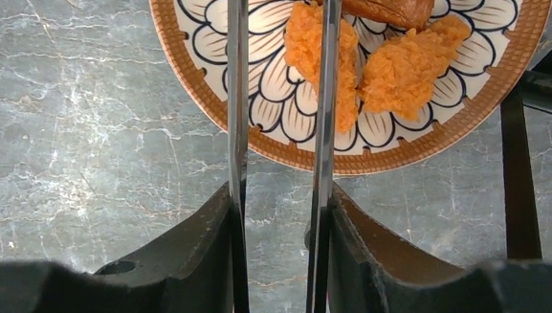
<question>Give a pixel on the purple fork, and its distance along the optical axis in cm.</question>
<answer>can't see any purple fork</answer>
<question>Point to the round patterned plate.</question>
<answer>(x=169, y=55)</answer>
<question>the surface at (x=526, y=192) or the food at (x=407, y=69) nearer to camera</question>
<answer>surface at (x=526, y=192)</answer>
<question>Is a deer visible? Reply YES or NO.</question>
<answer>NO</answer>
